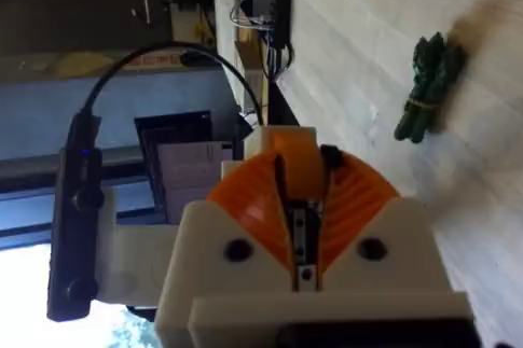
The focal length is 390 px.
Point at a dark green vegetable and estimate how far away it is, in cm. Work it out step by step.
Location: (428, 87)
Endpoints: (398, 139), (446, 42)
Apparent span = √((446 − 398)² + (139 − 42)²) = 108 px
Real span ≈ 9.1 cm
Distance = focal length × real span ÷ apparent span = 390 × 9.1 ÷ 108 = 32.9 cm
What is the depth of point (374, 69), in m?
0.435
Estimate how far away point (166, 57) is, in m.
3.007
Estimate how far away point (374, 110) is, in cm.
44.5
